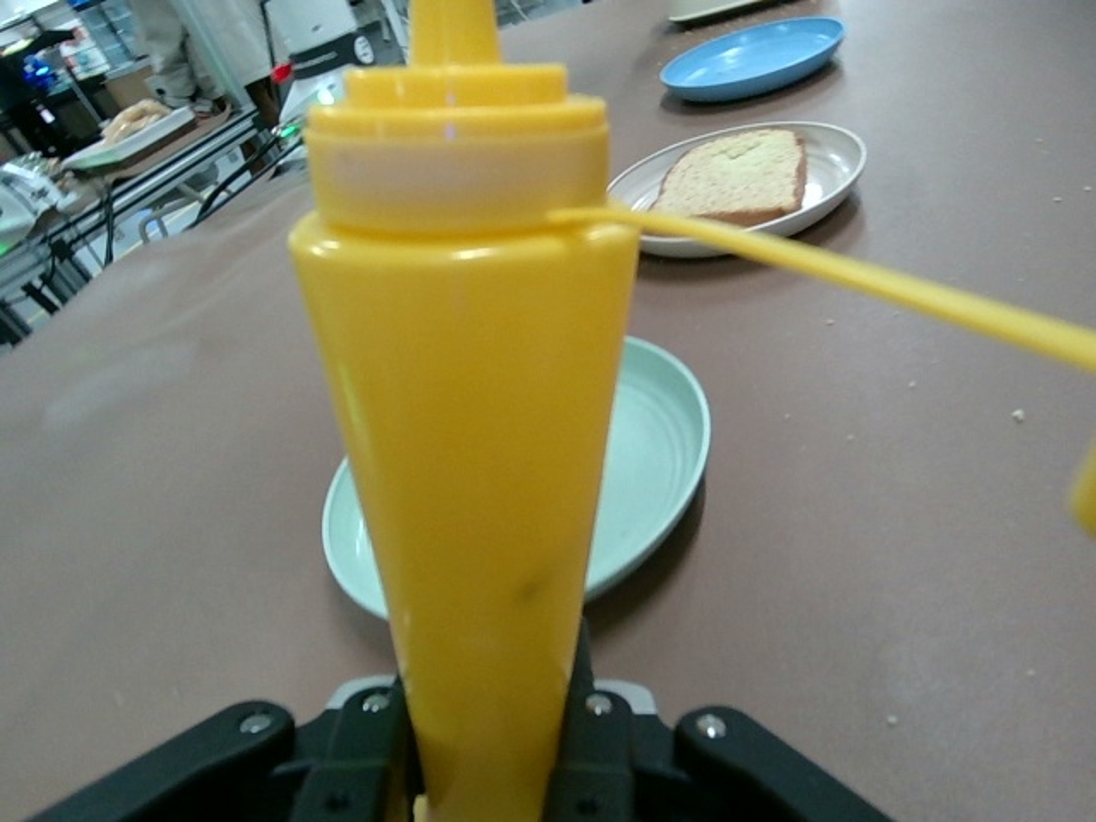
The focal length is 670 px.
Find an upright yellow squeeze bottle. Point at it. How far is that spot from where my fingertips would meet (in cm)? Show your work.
Where the fingertips would meet: at (508, 655), depth ≈ 16.4 cm
Upright yellow squeeze bottle: at (461, 430), depth ≈ 7.4 cm
Forward = object depth − fingertip depth = 7.4 − 16.4 = -9.0 cm
Right of the fingertips ≈ 0.1 cm
Down from the fingertips ≈ -5.8 cm
Total distance = √(forward² + right² + down²) = √((-9.0)² + 0.1² + (-5.8)²) = 10.7 cm
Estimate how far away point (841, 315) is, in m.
0.377
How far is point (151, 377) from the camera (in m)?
0.599
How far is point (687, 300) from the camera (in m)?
0.438
